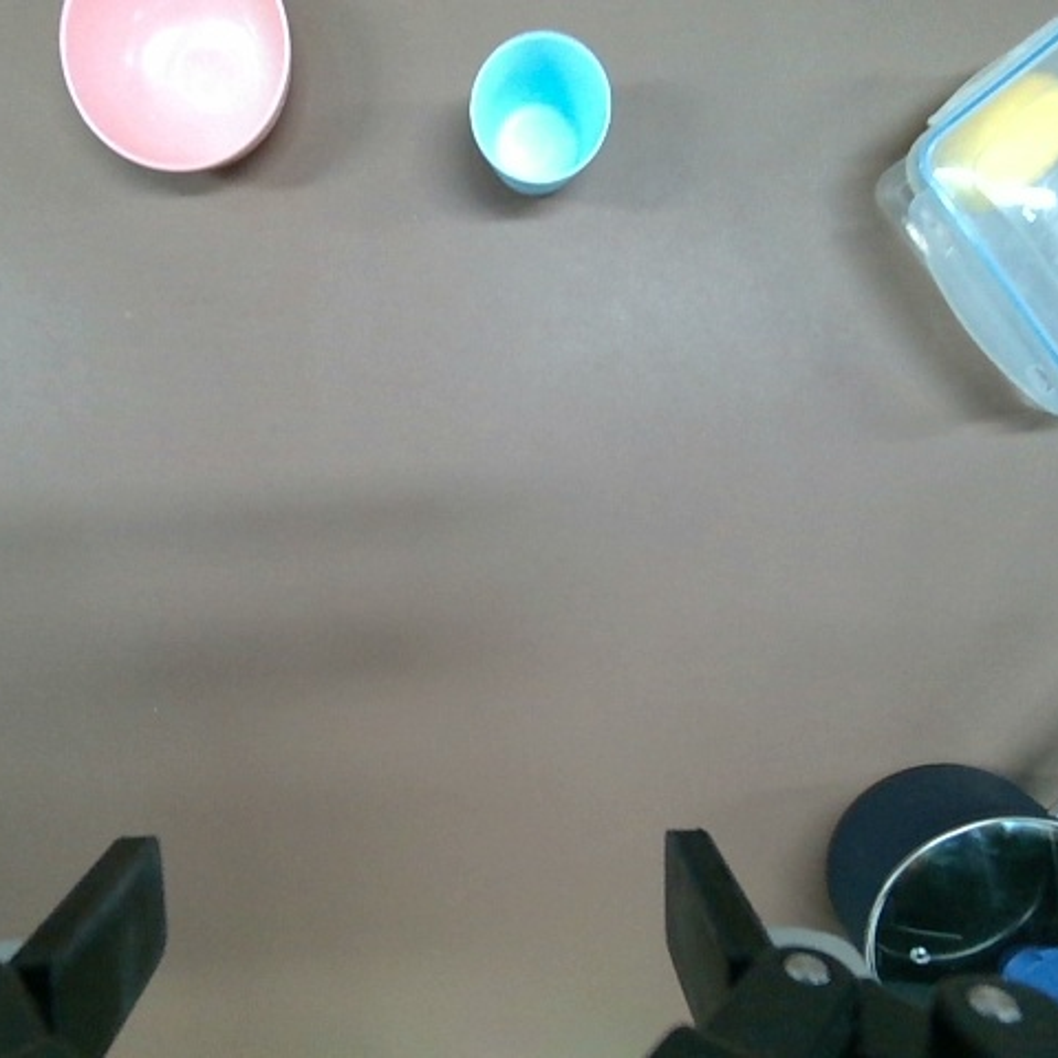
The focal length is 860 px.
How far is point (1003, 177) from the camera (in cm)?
48.5
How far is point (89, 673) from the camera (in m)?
0.613
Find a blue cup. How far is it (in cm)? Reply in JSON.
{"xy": [541, 100], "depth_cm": 52.6}
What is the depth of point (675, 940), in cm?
14.3
